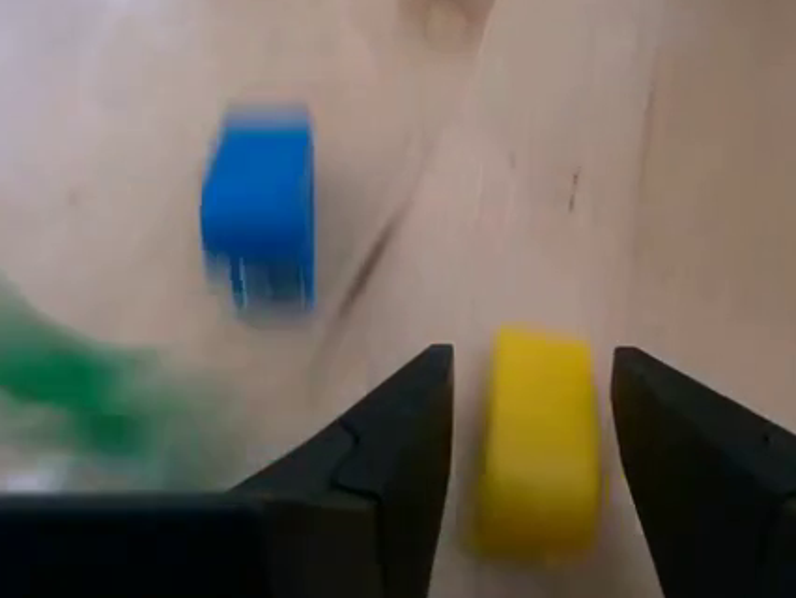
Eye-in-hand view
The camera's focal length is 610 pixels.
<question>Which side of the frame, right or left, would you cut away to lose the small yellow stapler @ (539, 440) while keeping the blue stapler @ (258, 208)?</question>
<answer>right</answer>
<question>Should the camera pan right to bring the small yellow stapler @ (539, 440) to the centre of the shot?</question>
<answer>yes</answer>
